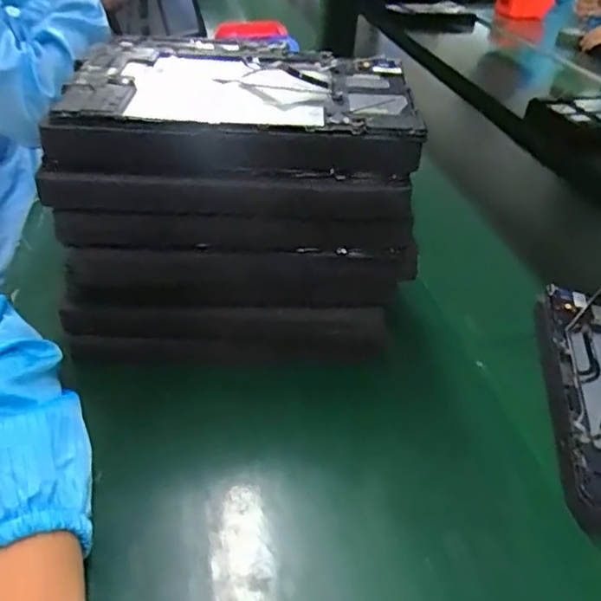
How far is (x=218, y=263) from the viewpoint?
426 millimetres

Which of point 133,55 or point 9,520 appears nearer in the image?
point 9,520

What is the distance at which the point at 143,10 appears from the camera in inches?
36.24

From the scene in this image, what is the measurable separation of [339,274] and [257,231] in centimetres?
7.1

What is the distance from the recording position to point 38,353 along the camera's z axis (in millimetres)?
367

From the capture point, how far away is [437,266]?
457mm

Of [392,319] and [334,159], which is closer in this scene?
[334,159]

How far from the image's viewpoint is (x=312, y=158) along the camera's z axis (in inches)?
15.46

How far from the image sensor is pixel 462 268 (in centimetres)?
47.8

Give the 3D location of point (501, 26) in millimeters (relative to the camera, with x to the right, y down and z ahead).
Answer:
(623, -848, 1840)

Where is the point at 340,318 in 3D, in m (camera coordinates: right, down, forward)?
(0.031, 0.014, 0.464)

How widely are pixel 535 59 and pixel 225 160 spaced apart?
198.8 cm

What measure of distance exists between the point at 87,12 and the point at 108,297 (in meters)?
0.518

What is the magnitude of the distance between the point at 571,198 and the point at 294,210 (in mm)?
1211

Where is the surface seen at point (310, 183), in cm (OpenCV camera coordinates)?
(0.7, -7.9, 40.0)

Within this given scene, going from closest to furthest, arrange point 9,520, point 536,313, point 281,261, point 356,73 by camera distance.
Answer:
point 9,520 → point 281,261 → point 356,73 → point 536,313

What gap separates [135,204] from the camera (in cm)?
39.4

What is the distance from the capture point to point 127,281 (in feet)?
1.417

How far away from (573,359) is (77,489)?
0.371 meters

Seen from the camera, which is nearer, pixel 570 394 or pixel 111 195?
pixel 111 195

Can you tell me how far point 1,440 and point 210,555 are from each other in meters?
0.134

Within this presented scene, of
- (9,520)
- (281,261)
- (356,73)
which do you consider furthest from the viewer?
(356,73)

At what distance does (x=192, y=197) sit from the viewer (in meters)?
0.395
